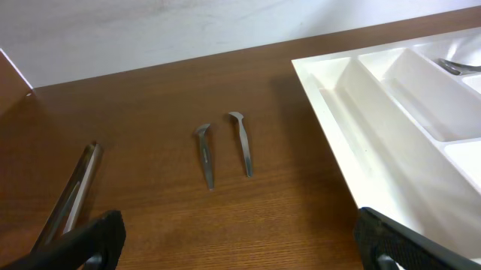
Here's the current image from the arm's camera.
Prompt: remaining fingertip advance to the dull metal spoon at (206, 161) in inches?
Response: 8.1 inches.

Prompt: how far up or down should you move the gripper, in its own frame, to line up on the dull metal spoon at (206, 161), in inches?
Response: Down: 4.0 inches.

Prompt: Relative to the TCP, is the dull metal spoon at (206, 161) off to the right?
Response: Nope.

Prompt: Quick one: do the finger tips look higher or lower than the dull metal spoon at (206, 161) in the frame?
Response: Lower.

